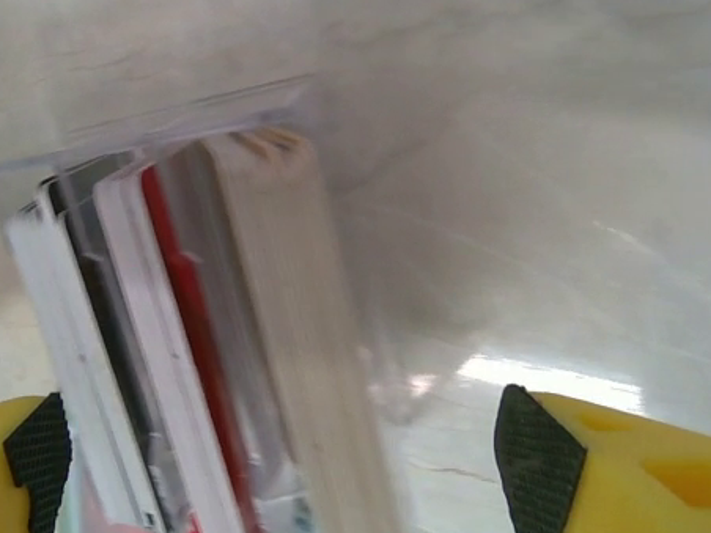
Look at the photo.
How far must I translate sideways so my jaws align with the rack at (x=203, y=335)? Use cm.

left by 1.5

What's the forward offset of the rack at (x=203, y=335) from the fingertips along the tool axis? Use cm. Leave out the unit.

2.6

